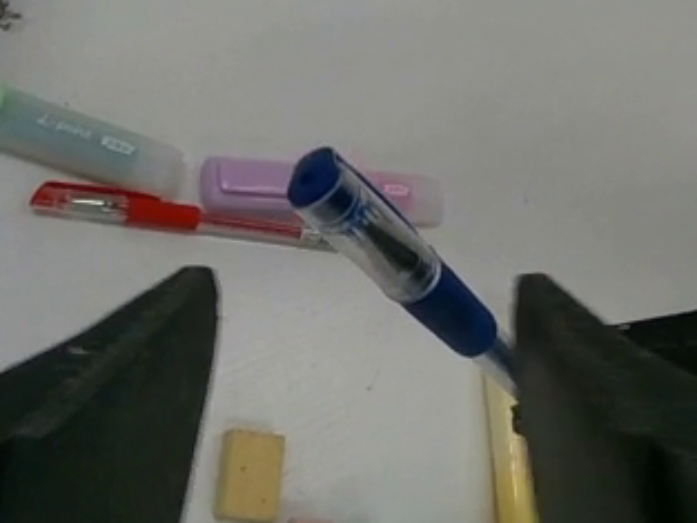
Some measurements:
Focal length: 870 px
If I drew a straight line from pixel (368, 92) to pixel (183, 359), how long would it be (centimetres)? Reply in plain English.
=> Straight line: 31.9cm.
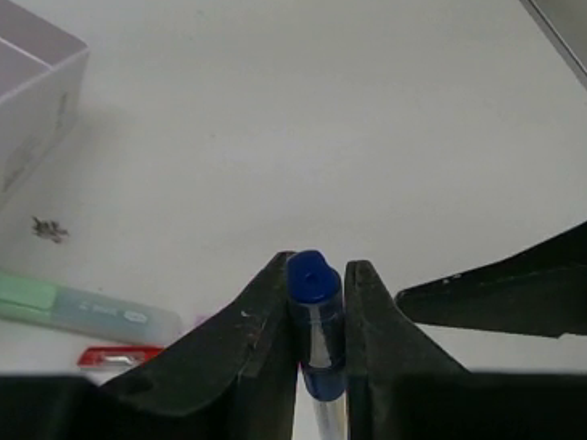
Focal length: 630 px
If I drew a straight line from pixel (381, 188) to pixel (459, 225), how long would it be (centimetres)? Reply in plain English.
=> Straight line: 7.6cm.
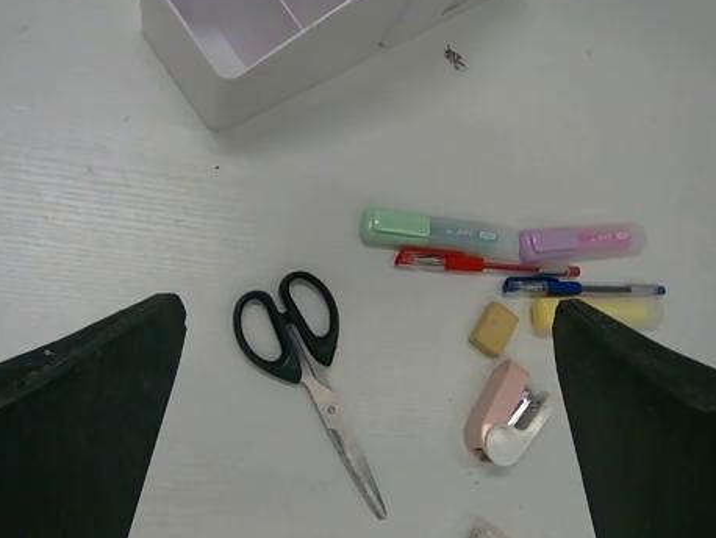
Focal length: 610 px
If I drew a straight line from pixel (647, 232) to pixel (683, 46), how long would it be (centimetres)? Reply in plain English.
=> Straight line: 21.4cm.
